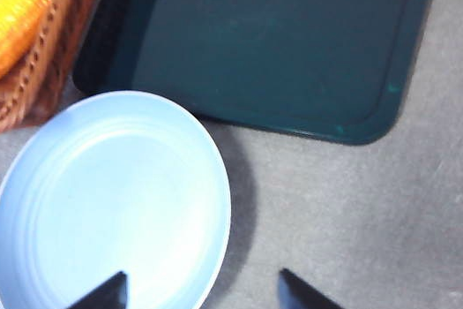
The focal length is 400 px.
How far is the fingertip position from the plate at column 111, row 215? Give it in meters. Around 0.201 m
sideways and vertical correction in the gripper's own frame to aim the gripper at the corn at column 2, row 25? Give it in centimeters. 17.0 cm to the left and 7.7 cm up
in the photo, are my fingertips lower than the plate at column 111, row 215 Yes
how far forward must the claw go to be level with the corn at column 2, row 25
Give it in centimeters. Around 26.2 cm
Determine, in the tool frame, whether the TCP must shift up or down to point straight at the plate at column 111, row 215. Down
